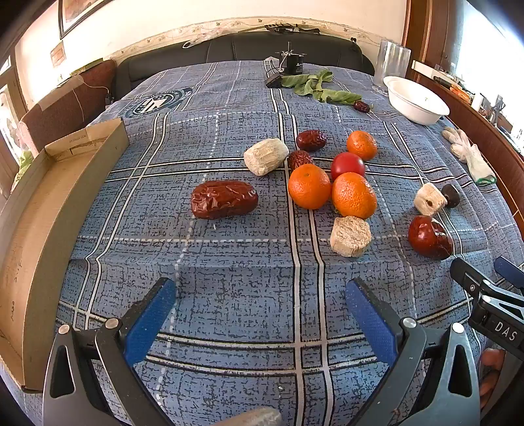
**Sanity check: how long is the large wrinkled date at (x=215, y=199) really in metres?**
0.04

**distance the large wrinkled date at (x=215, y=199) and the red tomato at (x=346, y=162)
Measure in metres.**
0.11

